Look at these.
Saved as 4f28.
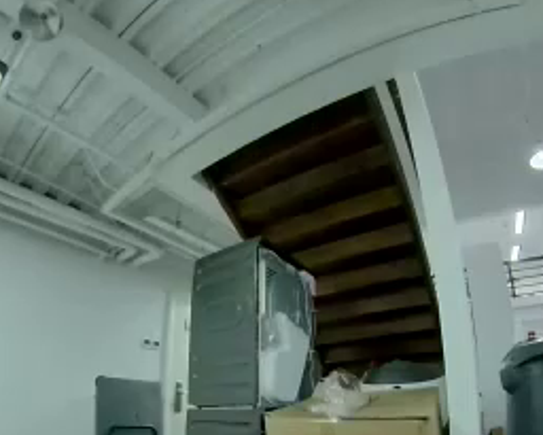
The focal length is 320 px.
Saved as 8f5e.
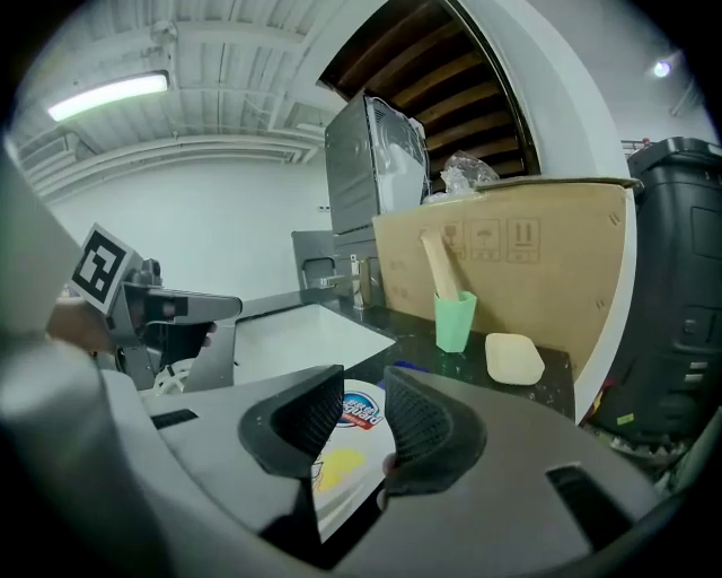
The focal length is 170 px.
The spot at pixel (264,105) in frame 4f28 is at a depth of 5.9 feet.
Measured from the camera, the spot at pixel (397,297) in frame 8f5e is 1.5 feet away.
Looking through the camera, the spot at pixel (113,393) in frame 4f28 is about 7.3 feet away.
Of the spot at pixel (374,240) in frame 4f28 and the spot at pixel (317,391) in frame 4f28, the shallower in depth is the spot at pixel (317,391) in frame 4f28.
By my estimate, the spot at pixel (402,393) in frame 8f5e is 0.3 feet from the camera.
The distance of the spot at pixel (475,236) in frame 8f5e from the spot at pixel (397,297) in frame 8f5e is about 0.9 feet.
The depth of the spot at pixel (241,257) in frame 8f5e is 6.1 feet.
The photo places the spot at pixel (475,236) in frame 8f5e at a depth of 0.8 feet.
